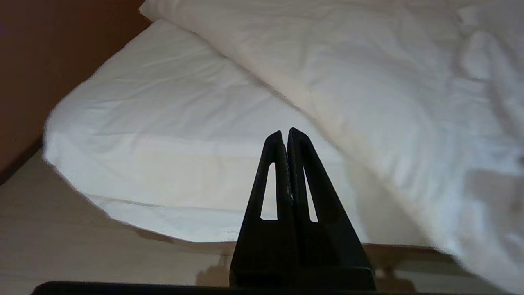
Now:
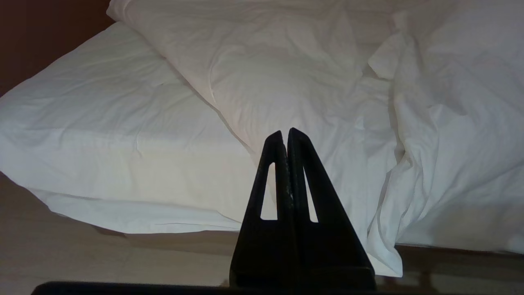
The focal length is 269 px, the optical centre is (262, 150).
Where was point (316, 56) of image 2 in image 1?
[398, 55]
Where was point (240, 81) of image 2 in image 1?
[339, 84]
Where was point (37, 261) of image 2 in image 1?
[82, 266]
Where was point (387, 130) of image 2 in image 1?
[502, 135]
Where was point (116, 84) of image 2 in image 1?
[184, 86]
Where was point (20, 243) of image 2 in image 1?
[63, 247]
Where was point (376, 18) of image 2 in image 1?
[437, 14]
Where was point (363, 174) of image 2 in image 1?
[494, 184]
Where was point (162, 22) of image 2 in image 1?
[228, 20]
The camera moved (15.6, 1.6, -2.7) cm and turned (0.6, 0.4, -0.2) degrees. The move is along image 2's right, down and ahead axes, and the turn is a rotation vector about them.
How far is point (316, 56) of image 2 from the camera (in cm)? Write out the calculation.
Same point in image 1: (398, 55)
Lens distortion: small
Without the rotation = (398, 55) rotated by (-0.6, -0.4, 0.2) degrees = (395, 59)
Parallax in x = 395 - 316 = 79 px
Pixels from centre = 395 - 262 = 133 px
Depth = (focal length · move right - pixels from centre · move ahead) / parallax = (269 · 15.6 - 133 · (-2.7)) / 79 = (4196.4 - (-359.1)) / 79 = 4555.5 / 79 = 57.7 cm
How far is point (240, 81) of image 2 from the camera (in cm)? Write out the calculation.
Same point in image 1: (339, 84)
Lens distortion: small
Without the rotation = (339, 84) rotated by (-0.6, -0.4, 0.2) degrees = (337, 87)
Parallax in x = 337 - 240 = 97 px
Pixels from centre = 337 - 262 = 75 px
Depth = (focal length · move right - pixels from centre · move ahead) / parallax = (269 · 15.6 - 75 · (-2.7)) / 97 = (4196.4 - (-202.5)) / 97 = 4398.9 / 97 = 45.3 cm
